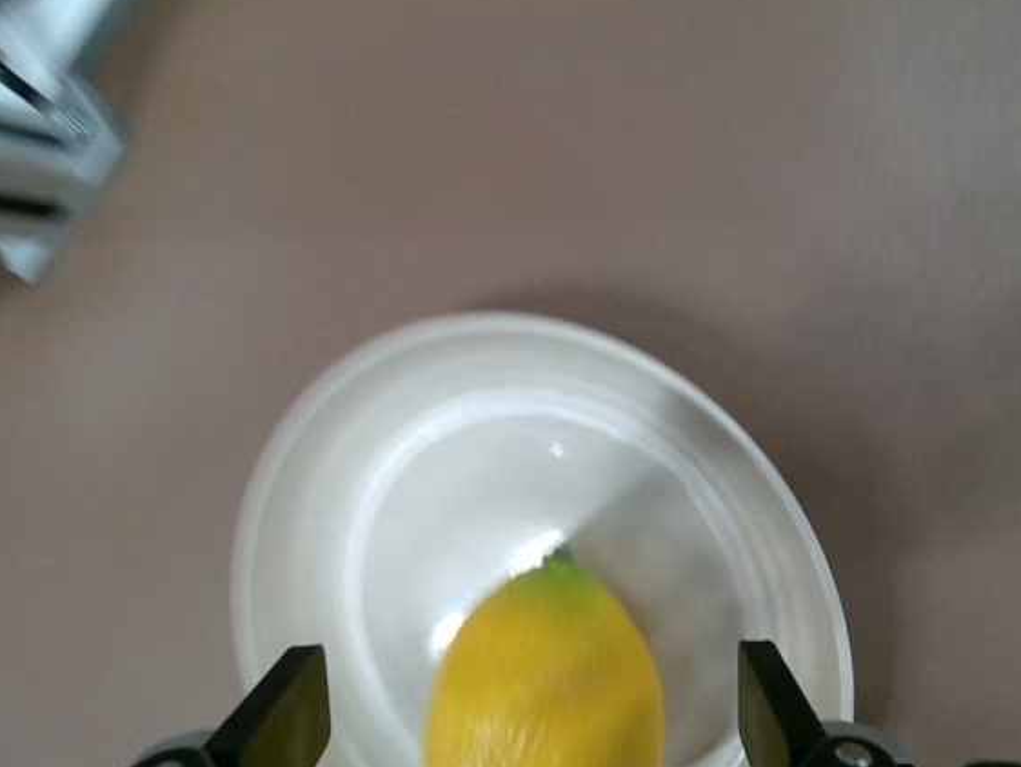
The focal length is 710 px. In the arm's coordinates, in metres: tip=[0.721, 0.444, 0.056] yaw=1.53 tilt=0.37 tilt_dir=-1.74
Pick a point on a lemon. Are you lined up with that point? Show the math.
Lemon: pixel (544, 731)
Where the gripper would land: (550, 638)
Gap right in the image ≈ 0.002 m
Gap up in the image ≈ -0.018 m
Image right, in the arm's axes = (cos(yaw), sin(yaw)) = (cos(1.53), sin(1.53)) = (0.041, 0.999)
Image up, in the arm's axes = (-sin(yaw), cos(yaw)) = (-0.999, 0.041)
Move = gap right × image right + gap up × image up = 0.002 × (0.041, 0.999) + (-0.018) × (-0.999, 0.041) = (0.018, 0.001) m
Goal = tip + move = (0.721, 0.444) + (0.018, 0.001) = (0.739, 0.445) m
Distance to move = √(0.018² + 0.001²) = 0.018 m
Lined up (within 0.02 m)? 0.018 < 0.02, so yes
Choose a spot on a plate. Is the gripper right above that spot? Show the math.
Plate: pixel (475, 440)
Where the gripper would land: (550, 638)
Gap right in the image ≈ -0.037 m
Gap up in the image ≈ 0.044 m
Image right, in the arm's axes = (cos(yaw), sin(yaw)) = (cos(1.53), sin(1.53)) = (0.041, 0.999)
Image up, in the arm's axes = (-sin(yaw), cos(yaw)) = (-0.999, 0.041)
Move = gap right × image right + gap up × image up = -0.037 × (0.041, 0.999) + 0.044 × (-0.999, 0.041) = (-0.045, -0.035) m
Goal = tip + move = (0.721, 0.444) + (-0.045, -0.035) = (0.676, 0.409) m
Distance to move = √((-0.045)² + (-0.035)²) = 0.057 m
Lined up (within 0.02 m)? 0.057 ≥ 0.02, so no
